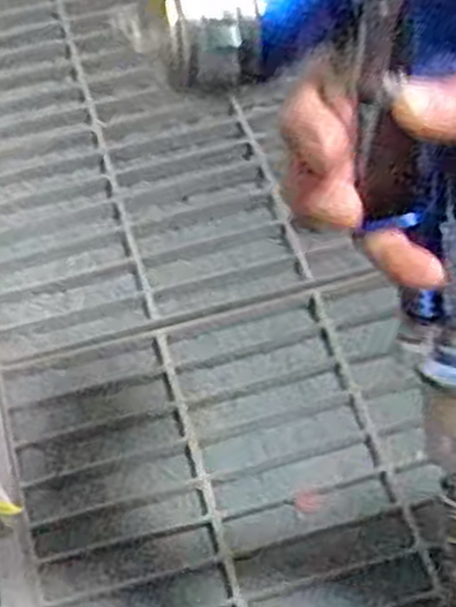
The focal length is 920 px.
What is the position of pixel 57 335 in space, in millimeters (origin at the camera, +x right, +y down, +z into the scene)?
(-195, 36, 1034)

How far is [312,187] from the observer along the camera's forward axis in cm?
29.9

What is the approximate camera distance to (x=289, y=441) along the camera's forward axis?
977 mm

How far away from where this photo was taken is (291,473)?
95.7 cm

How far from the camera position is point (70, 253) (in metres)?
1.096

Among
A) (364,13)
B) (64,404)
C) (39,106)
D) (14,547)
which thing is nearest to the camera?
(364,13)

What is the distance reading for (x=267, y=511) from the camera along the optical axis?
93.2cm

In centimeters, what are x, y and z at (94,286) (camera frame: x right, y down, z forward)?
(-15.8, -2.0, 107.1)

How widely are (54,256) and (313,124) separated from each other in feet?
2.725

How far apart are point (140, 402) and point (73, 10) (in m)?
0.638

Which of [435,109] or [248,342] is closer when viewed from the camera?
[435,109]

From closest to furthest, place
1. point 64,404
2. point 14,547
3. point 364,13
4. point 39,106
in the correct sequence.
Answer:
point 364,13 < point 14,547 < point 64,404 < point 39,106

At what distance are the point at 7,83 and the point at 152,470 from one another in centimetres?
60.5

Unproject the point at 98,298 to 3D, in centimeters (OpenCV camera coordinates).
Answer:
(-15.1, -0.6, 106.2)

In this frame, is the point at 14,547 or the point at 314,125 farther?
the point at 14,547

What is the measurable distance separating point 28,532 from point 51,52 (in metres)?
0.694

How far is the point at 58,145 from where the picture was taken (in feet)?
3.906

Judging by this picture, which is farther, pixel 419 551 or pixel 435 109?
pixel 419 551

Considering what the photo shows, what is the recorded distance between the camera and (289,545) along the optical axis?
0.911 m

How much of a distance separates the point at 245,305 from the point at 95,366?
187 mm

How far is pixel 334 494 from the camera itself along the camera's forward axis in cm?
94.3

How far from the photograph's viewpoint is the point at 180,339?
3.393 ft

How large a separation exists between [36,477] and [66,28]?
67.7 centimetres
